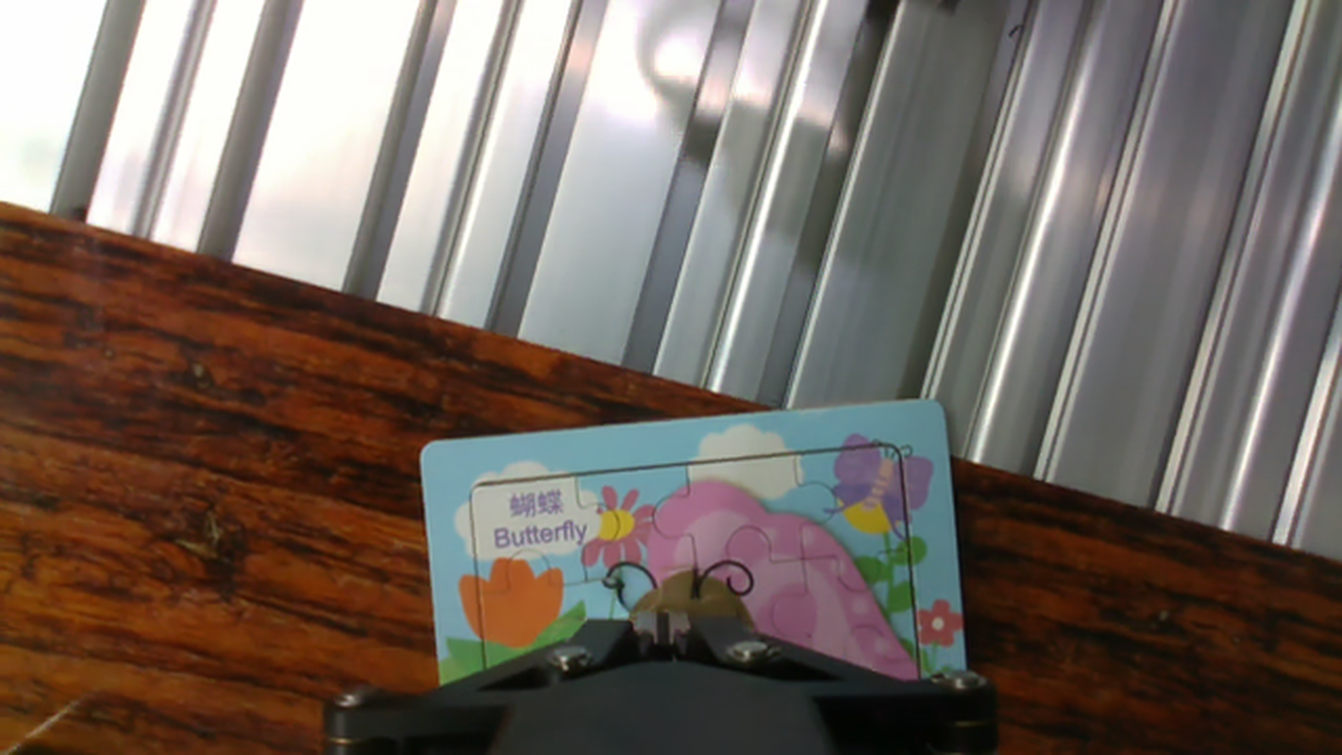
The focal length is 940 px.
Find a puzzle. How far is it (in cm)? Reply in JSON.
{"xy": [770, 514], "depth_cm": 26.7}
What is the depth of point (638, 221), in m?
0.270
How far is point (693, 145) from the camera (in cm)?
27.1
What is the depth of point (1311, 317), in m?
0.285
